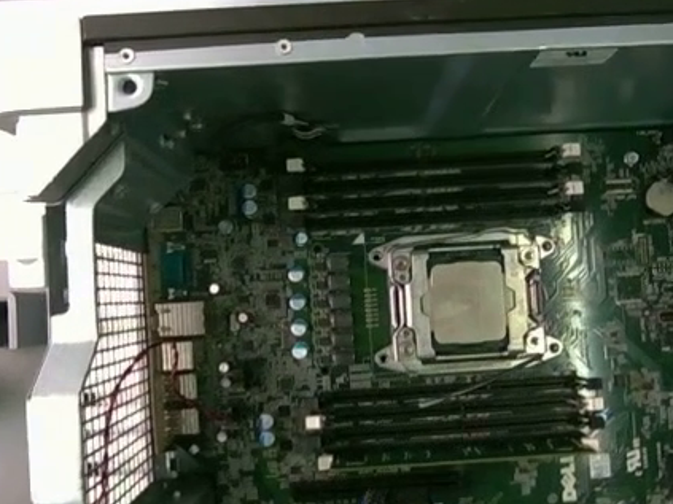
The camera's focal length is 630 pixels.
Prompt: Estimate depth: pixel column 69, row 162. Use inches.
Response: Somewhere near 8.0 in.

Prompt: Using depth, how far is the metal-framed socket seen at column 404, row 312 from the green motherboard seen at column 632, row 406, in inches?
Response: Around 5.4 in.

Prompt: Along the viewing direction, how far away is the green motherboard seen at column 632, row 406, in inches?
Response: About 13.3 in.

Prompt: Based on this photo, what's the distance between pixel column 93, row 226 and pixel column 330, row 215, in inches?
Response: Best guess: 6.1 in.

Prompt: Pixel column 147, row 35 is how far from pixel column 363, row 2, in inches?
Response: Close to 2.7 in.

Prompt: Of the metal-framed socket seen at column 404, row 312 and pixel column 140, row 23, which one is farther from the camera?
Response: The metal-framed socket seen at column 404, row 312 is more distant.

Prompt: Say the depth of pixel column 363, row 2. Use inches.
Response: It's roughly 7.9 in from the lens.

